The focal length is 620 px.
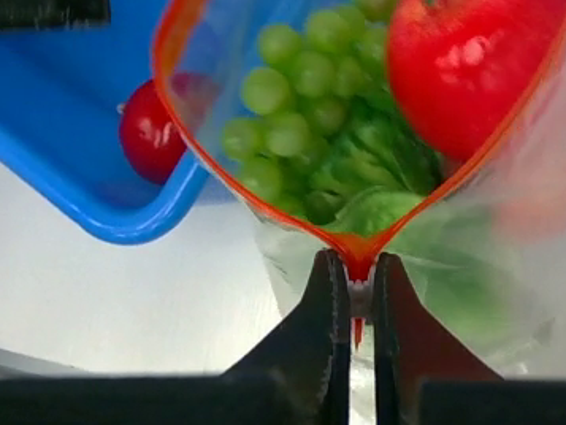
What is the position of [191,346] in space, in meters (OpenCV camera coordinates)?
(-0.063, 0.094, 0.454)

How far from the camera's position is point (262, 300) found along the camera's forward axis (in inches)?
17.21

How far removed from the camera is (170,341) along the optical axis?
1.508 ft

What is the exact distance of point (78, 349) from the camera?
48.7cm

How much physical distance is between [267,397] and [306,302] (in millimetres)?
72

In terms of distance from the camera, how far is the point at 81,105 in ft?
1.608

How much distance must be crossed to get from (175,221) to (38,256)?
0.222m

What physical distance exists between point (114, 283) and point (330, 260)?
1.229ft

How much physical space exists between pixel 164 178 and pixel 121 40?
158 millimetres

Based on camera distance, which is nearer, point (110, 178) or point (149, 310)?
point (110, 178)

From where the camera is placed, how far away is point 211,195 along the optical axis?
45.7cm

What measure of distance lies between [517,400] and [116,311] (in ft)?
1.537

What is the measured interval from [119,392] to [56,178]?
33.8 centimetres

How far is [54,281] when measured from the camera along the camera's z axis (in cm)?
50.0

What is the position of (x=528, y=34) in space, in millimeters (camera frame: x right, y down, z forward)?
(75, -55, 181)

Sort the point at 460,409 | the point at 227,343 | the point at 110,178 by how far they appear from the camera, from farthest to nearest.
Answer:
1. the point at 227,343
2. the point at 110,178
3. the point at 460,409

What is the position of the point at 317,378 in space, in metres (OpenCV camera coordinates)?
(0.004, 0.020, 0.077)

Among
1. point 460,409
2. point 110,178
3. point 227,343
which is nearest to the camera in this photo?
point 460,409

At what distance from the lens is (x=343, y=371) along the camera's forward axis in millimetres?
81

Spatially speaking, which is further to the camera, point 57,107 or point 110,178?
point 57,107

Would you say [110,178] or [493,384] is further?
[110,178]

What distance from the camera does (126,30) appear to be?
498mm

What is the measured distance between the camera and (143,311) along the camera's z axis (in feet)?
1.542
